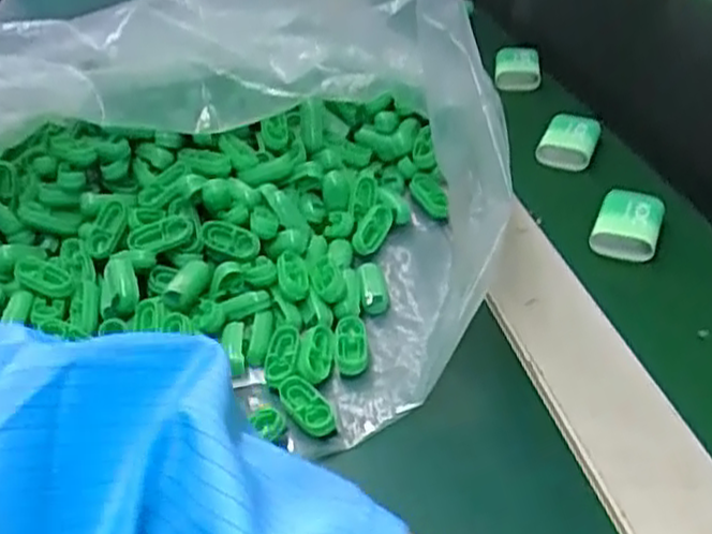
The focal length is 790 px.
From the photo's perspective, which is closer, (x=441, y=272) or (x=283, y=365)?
(x=283, y=365)

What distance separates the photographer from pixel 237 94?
1.439 ft

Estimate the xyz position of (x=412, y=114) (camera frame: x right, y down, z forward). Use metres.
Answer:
(0.036, -0.097, 0.500)

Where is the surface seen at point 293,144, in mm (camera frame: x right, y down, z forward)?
(-39, -76, 486)

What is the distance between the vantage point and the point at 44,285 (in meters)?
0.40

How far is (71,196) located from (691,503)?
13.65 inches

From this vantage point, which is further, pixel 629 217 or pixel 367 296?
pixel 629 217

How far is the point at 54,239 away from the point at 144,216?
0.06m

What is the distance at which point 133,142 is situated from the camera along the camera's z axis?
17.72 inches

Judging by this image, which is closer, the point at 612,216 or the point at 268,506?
the point at 268,506

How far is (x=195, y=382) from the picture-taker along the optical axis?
0.23m

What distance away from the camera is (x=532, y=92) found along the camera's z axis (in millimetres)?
629

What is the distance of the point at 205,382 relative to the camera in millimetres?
233

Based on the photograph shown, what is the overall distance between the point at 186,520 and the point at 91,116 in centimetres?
28.3

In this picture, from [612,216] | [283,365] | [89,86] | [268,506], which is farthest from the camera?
[612,216]

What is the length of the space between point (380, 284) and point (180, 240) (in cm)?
10.9

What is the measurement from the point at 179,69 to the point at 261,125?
0.06 m

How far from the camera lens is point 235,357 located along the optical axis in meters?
0.37

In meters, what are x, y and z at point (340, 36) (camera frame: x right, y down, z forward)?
(-0.009, -0.134, 0.457)

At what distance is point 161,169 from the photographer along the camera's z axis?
0.45 m

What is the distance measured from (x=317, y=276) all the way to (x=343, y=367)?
2.08 inches

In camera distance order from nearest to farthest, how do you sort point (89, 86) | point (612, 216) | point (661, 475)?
point (661, 475) → point (89, 86) → point (612, 216)

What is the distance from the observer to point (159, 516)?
0.22 metres
